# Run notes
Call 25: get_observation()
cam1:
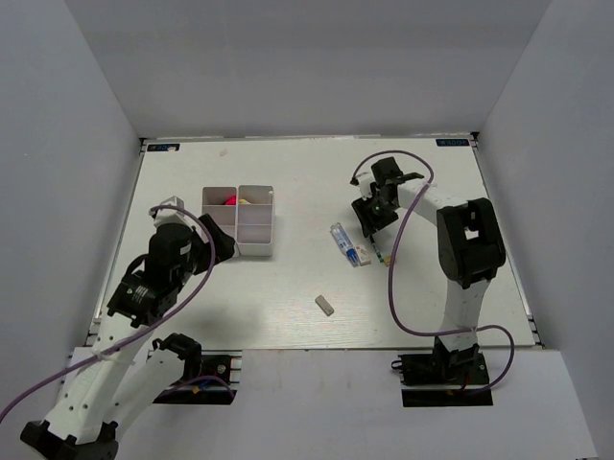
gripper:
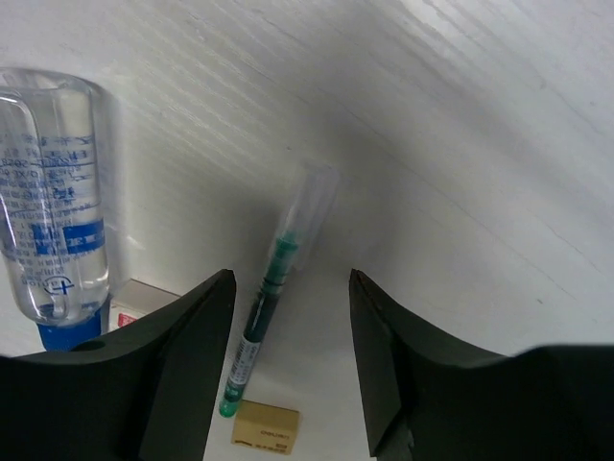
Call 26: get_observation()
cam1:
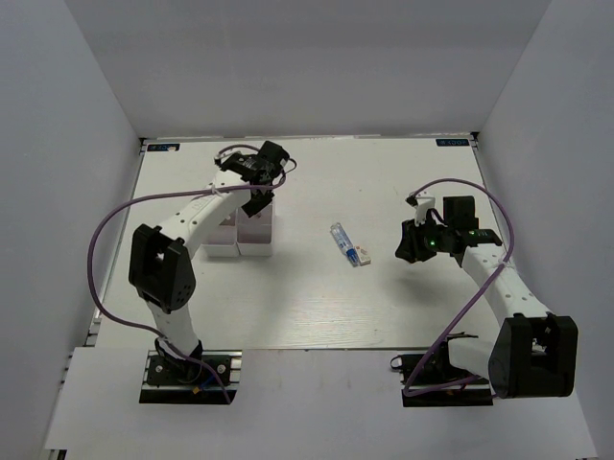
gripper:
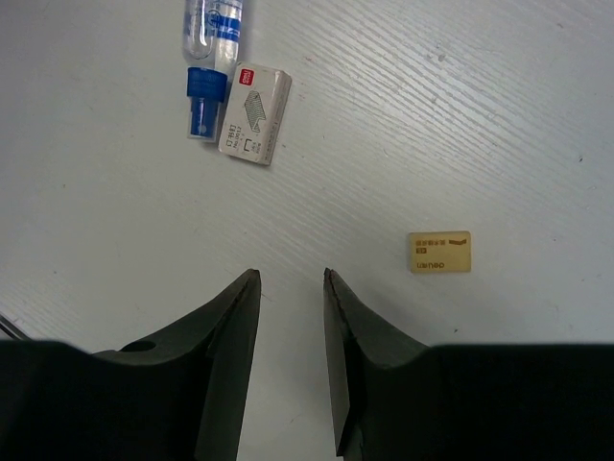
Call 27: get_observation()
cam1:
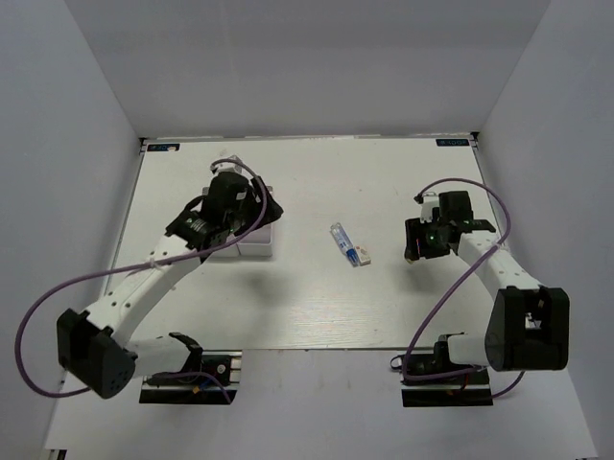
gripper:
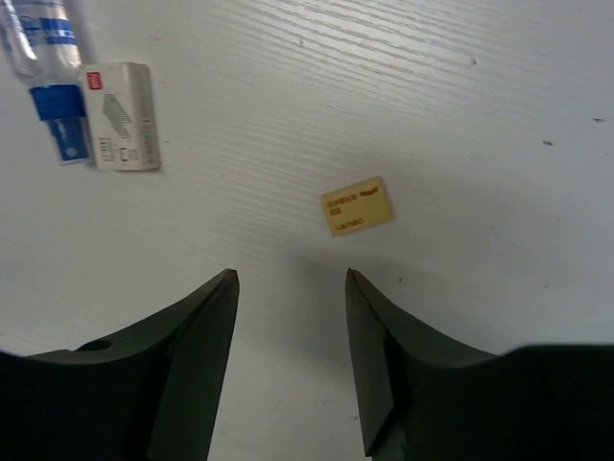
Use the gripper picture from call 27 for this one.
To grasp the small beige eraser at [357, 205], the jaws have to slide right.
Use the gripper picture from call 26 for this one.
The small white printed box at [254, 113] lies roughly 11.5 cm from the fingertips.
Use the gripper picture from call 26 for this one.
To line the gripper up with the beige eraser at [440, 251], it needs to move 8.1 cm right.
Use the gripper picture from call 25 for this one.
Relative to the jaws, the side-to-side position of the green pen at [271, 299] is 0.8 cm left.
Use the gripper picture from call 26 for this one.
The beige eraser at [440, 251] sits 21.1 cm from the camera.
